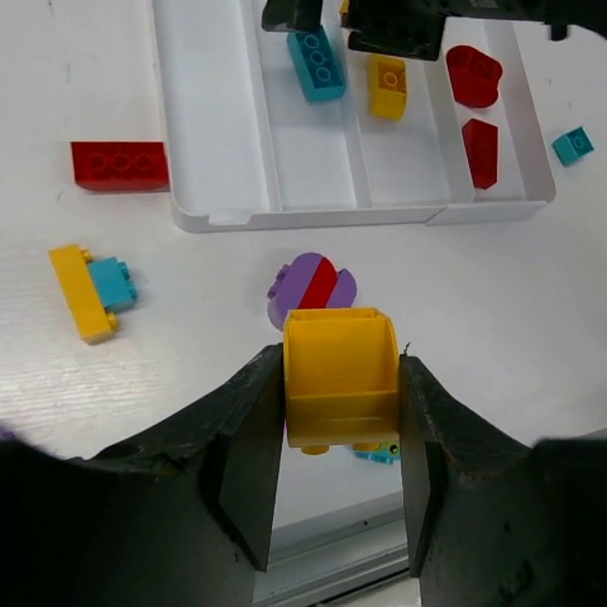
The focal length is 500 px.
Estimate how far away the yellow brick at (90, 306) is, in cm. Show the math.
Actual size ≈ 6.7 cm
Endpoints: (66, 247), (103, 339)
Apparent size = √((103 − 66)² + (339 − 247)²) = 99 px
Depth = focal length × actual size / apparent size = 500 × 6.7 / 99 = 33.8 cm
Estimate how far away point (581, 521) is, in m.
0.032
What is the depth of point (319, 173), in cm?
44.2
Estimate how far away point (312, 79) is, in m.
0.440
